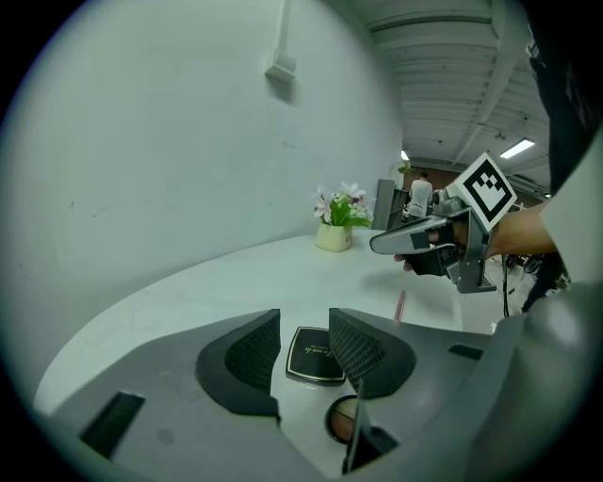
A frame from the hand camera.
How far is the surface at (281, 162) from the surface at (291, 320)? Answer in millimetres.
424 millimetres.
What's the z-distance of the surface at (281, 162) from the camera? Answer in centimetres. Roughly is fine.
41 centimetres.
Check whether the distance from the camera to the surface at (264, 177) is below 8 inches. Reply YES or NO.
NO.
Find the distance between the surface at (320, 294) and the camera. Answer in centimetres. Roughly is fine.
25 centimetres.
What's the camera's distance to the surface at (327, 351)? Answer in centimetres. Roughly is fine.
13 centimetres.
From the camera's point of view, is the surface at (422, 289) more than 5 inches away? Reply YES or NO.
YES.
